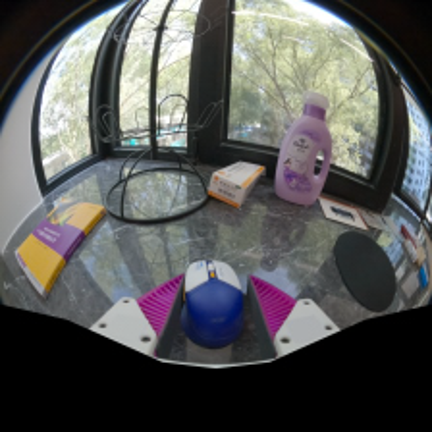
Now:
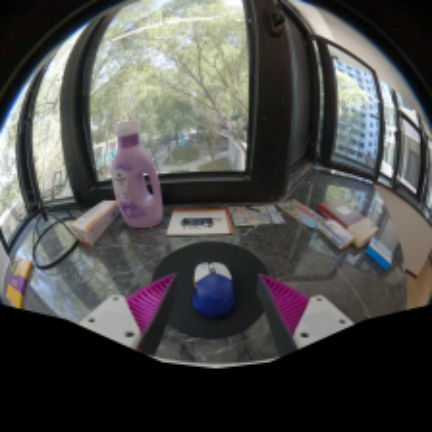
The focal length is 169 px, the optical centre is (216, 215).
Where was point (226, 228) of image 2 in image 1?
[363, 225]
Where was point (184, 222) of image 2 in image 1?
[332, 210]
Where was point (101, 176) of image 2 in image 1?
[233, 135]
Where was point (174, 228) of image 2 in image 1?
[329, 213]
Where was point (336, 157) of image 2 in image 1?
[403, 188]
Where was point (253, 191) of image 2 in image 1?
[372, 200]
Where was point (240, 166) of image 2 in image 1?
[365, 174]
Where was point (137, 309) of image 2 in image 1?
on the gripper
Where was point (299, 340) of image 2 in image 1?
on the gripper
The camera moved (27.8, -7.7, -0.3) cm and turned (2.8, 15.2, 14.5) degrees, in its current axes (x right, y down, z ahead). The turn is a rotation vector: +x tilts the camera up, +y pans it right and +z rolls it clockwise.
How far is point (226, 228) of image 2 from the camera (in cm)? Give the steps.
In image 1: (363, 225)
Lens distortion: too large to triangulate
Estimated depth ≈ 42.2 cm
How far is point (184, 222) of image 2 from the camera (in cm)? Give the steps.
In image 1: (332, 210)
Lens distortion: too large to triangulate
Estimated depth ≈ 44.1 cm
